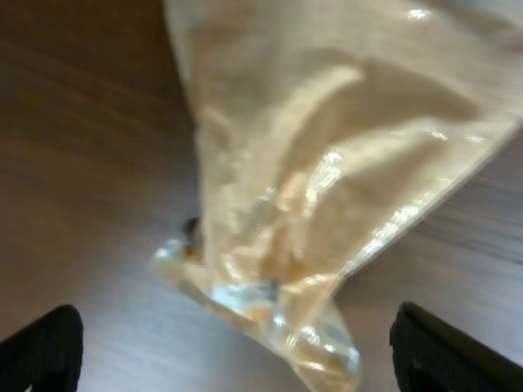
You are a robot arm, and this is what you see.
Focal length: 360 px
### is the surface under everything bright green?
No, it's brown.

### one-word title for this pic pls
Wrapper

### Hey, is the bag at pixel (337, 164) within 5.9 inches of your fingertips right now? (yes/no)
yes

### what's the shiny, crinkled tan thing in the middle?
It looks like a plastic bag or wrapper, pinched in near one end.

